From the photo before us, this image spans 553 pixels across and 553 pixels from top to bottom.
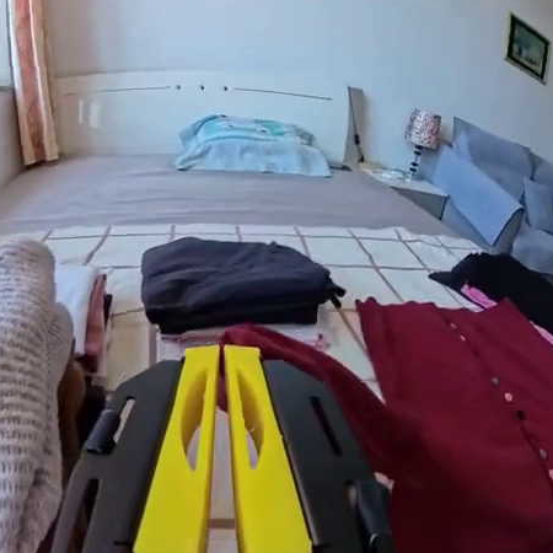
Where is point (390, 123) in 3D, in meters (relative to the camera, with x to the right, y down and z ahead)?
(0.780, -1.039, 2.226)

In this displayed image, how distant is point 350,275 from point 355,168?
1.41 meters

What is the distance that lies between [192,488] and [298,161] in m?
1.77

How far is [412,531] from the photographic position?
294mm

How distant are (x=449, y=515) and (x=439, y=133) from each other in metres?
2.50

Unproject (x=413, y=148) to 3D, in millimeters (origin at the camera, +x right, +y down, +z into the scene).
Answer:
(956, -904, 2294)

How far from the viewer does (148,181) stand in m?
1.33

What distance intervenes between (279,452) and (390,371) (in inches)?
18.25

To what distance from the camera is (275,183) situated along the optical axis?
146.5 centimetres

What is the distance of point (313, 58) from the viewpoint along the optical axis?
1944 mm

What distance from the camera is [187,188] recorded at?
1.27m

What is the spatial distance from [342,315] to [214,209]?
24.07 inches

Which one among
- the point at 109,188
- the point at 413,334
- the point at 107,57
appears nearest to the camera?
the point at 413,334

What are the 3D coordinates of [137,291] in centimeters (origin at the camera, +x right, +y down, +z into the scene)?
(-25.8, 2.3, 61.0)

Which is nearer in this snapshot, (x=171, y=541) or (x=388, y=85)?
(x=171, y=541)

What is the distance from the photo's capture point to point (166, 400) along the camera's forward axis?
8.8 cm

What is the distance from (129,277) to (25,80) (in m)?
1.50

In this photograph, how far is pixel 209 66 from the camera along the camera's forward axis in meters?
1.83

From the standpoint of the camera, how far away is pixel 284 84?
194.9cm

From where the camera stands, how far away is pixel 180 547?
0.166ft

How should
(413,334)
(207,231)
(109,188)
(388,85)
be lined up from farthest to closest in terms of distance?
(388,85)
(109,188)
(207,231)
(413,334)

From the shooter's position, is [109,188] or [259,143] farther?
[259,143]
